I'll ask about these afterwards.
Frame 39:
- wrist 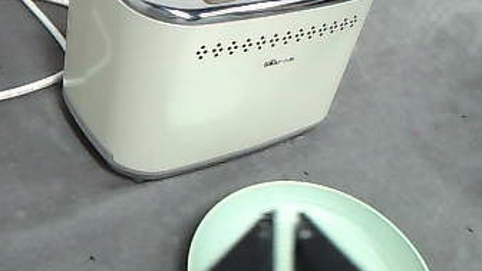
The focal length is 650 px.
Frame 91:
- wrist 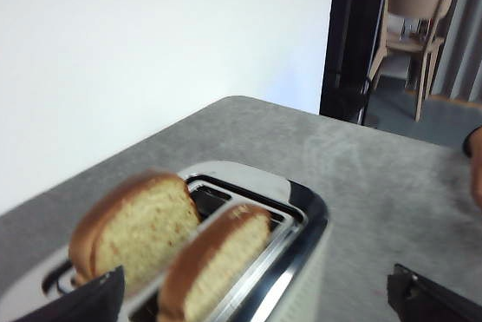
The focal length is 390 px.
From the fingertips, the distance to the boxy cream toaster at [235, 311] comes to 125 millimetres.
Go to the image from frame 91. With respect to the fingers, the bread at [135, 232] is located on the left.
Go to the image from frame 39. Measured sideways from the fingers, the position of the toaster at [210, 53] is 55 millimetres to the left.
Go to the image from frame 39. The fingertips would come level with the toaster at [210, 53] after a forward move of 347 millimetres.
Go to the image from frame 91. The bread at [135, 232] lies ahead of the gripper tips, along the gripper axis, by 142 millimetres.
